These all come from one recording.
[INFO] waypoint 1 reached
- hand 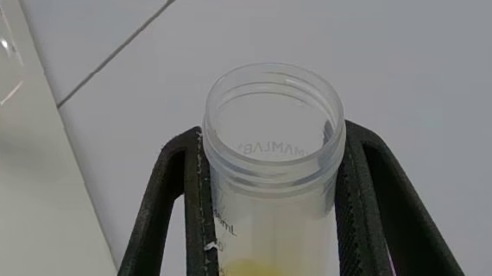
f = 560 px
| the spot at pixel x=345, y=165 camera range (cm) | 11.5 |
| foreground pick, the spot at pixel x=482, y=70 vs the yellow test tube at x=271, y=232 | yellow test tube at x=271, y=232 |
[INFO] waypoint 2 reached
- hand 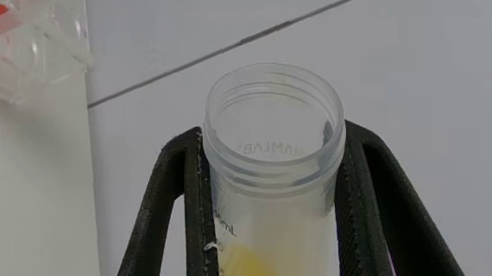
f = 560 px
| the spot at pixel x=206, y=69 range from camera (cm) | 47.8 |
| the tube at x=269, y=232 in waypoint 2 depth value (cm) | 11.8 |
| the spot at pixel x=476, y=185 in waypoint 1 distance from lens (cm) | 34.0 |
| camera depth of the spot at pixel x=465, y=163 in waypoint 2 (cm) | 37.1 |
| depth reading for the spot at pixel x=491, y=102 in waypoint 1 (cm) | 34.1 |
